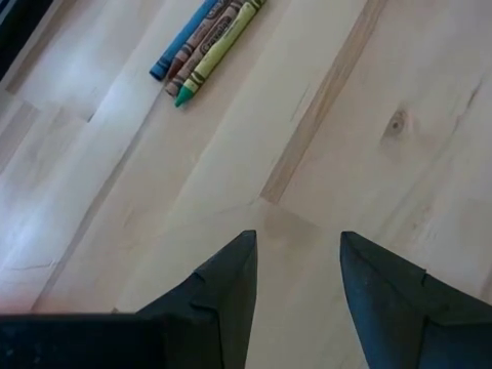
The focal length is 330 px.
In a left-to-right mirrored copy of this picture, which half holds the blue crayon at (160, 68): right or left?
right
If the robot turns its camera a little to the right, does the blue crayon at (160, 68) move toward the middle of the view?
no
